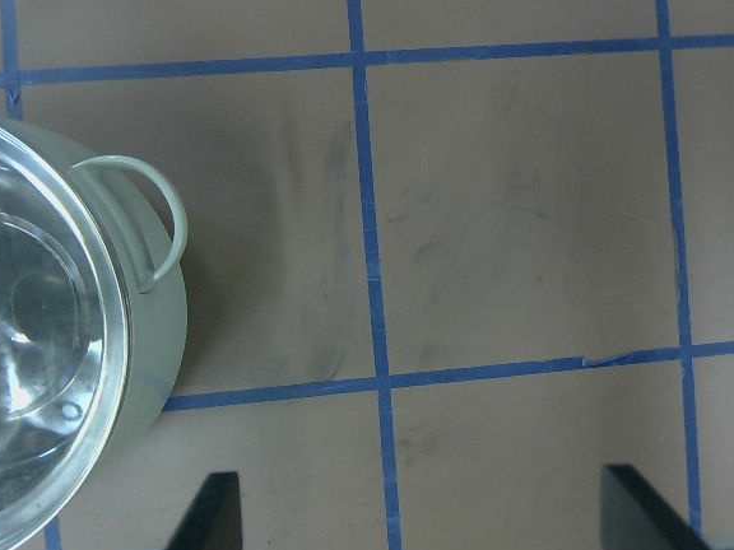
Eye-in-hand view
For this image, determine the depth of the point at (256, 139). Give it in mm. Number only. 422
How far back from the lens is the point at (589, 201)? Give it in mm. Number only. 443
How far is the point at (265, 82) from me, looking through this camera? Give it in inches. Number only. 16.6
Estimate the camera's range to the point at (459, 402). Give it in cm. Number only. 44.3
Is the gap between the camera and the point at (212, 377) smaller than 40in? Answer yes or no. Yes
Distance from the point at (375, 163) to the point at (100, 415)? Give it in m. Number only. 0.244
